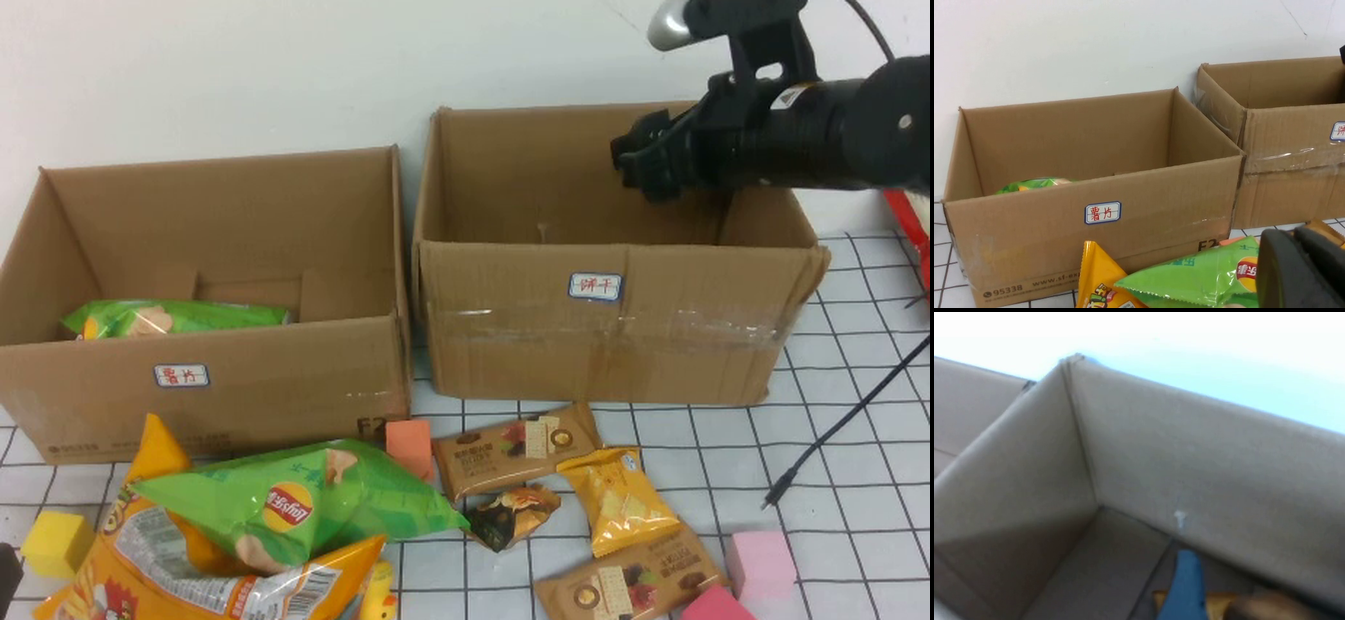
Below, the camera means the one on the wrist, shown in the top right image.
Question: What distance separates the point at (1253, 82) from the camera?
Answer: Approximately 62.0 centimeters.

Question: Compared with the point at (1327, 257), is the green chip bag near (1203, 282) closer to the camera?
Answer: No.

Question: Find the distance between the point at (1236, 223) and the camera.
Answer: Approximately 54.3 centimeters.

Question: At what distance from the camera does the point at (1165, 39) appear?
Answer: Approximately 56.9 centimeters.

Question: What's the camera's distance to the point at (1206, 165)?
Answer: Approximately 41.9 centimeters.

